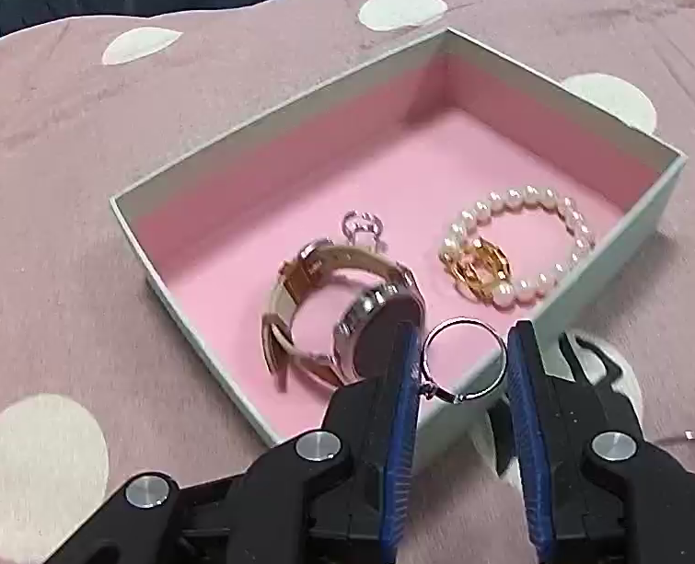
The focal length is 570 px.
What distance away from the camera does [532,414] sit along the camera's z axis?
0.294ft

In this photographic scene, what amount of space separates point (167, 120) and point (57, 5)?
2.461ft

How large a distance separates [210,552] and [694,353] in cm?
20.3

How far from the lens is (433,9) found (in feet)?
1.27

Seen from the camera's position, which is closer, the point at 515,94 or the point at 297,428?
the point at 297,428

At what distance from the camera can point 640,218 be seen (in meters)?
0.20

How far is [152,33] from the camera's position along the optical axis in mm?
390

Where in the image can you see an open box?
(633, 234)

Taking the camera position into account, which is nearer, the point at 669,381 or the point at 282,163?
the point at 669,381

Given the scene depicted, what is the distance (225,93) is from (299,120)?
100 mm

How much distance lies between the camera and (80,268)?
0.820ft

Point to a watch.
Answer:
(339,312)

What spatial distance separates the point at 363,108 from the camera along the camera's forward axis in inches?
10.97

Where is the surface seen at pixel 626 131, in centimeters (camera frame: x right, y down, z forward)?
(12.4, -6.6, 22.4)

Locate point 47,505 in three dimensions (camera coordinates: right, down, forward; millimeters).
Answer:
(-113, 85, 176)

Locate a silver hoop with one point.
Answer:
(458, 362)

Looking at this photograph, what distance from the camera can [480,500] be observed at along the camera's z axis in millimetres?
182

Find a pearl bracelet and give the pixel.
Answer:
[537, 243]

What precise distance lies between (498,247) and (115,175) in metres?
0.20

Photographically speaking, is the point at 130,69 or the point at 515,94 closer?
the point at 515,94

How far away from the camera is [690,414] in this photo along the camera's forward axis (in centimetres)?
18.4
